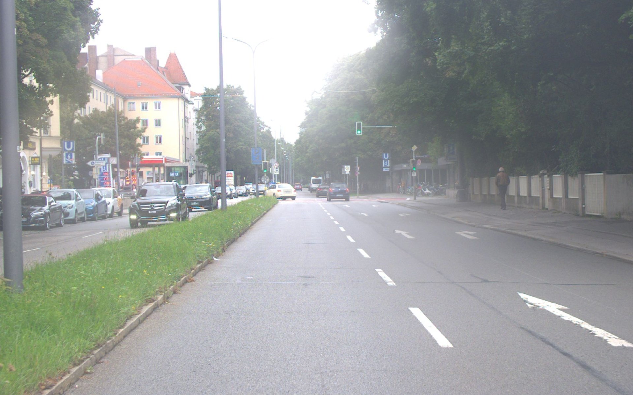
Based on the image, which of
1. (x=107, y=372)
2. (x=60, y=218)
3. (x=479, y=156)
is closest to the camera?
(x=107, y=372)

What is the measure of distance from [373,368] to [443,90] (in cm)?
4737

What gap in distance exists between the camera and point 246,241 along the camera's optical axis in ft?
93.8

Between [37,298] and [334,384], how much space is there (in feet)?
8.05

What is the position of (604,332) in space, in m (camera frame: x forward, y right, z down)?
(11.48, 2.95, 1.40)

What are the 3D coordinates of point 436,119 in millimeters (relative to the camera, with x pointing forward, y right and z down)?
(54933, 5939, -3552)

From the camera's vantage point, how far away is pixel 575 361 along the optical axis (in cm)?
948

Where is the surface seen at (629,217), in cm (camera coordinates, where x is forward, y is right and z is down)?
(3610, 1006, 75)

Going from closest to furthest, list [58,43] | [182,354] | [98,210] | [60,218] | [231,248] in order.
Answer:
1. [182,354]
2. [231,248]
3. [58,43]
4. [60,218]
5. [98,210]

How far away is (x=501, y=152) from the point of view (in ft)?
191

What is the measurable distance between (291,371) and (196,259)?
29.2 ft

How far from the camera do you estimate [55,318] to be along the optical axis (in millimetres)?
8995

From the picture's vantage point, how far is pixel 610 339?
11055 mm

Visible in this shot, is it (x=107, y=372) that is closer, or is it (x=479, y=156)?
(x=107, y=372)

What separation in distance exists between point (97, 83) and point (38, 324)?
142 feet

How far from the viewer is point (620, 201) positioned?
122ft

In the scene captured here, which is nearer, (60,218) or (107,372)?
(107,372)

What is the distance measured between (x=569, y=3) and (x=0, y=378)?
20.0m

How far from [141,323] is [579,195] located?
3447 centimetres

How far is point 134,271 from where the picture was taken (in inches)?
573

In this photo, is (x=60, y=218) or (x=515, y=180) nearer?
(x=60, y=218)

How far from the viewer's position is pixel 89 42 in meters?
46.0

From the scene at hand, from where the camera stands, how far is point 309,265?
66.7ft
